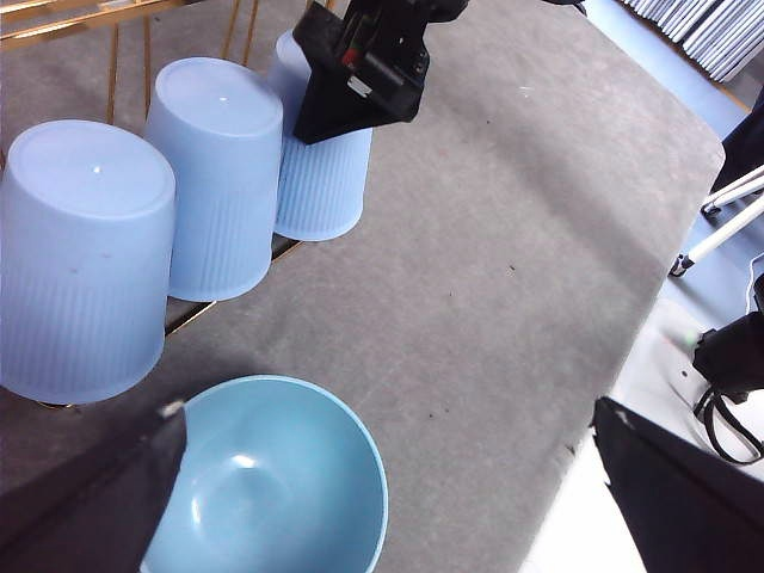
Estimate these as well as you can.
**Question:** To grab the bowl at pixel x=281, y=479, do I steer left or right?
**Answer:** left

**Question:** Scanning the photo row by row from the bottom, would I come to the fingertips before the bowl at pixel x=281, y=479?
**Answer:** no

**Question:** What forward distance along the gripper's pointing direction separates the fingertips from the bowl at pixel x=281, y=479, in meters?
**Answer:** 0.146

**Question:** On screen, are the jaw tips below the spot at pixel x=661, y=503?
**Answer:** no

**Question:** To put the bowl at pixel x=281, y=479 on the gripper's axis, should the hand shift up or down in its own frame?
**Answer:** down

